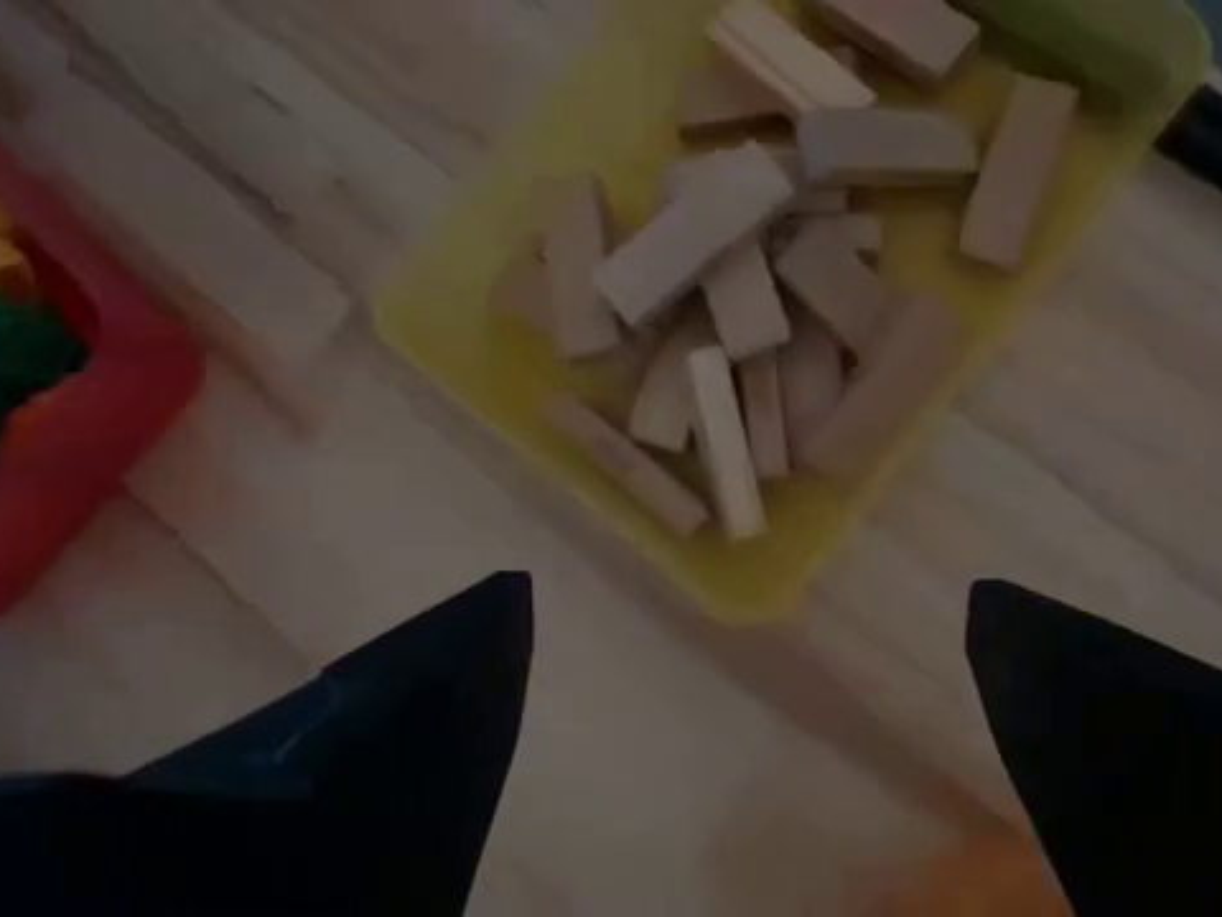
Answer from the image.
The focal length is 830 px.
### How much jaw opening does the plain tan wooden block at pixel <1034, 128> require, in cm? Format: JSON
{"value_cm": 2.6}

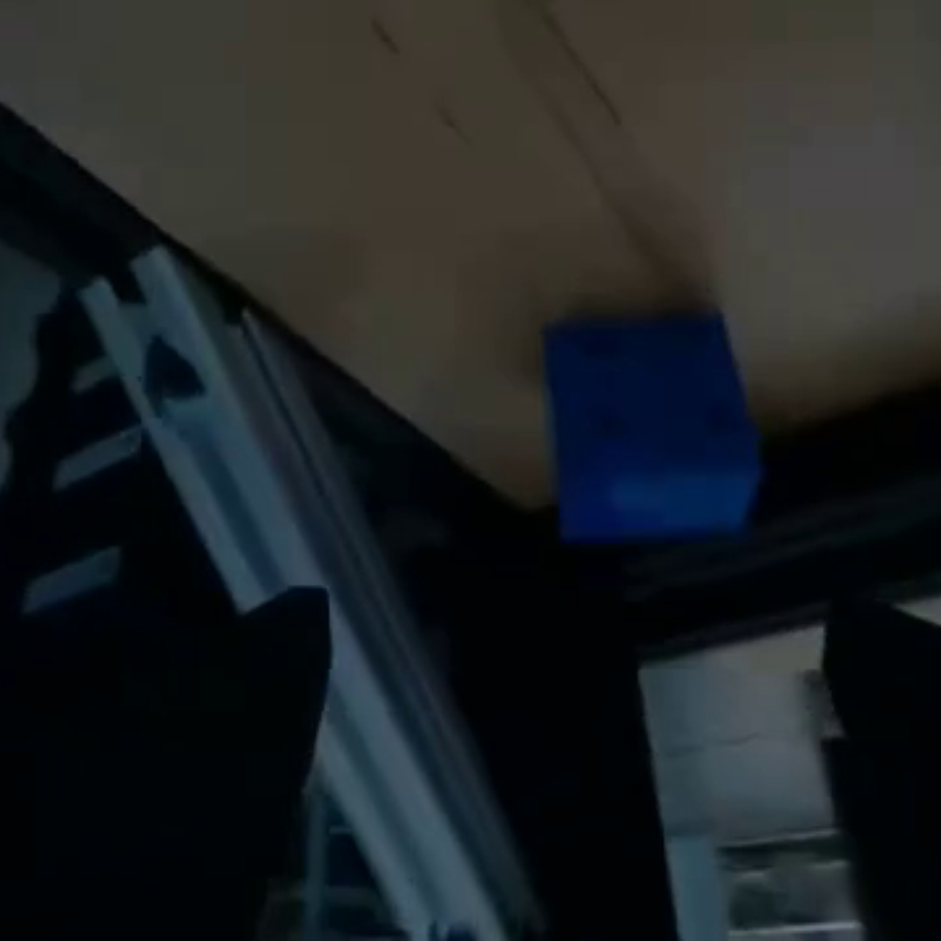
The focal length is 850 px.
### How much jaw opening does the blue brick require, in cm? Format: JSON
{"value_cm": 3.1}

